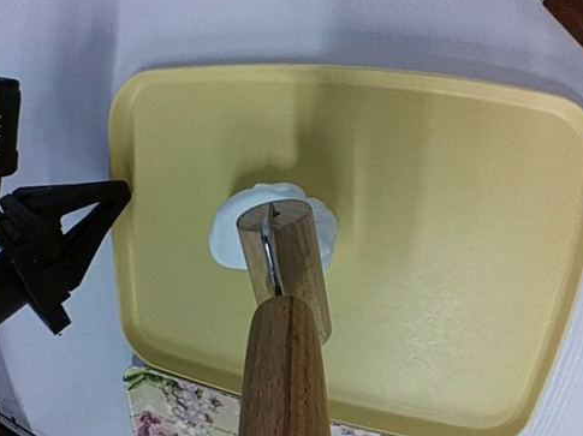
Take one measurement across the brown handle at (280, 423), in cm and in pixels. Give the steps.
Physical size: about 2.2 cm
Edge pixels: (239, 423), (328, 423)
Size in pixels = 328 - 239 = 89 px
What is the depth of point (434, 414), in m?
0.253
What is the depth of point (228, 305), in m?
0.284
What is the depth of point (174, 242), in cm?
28.5
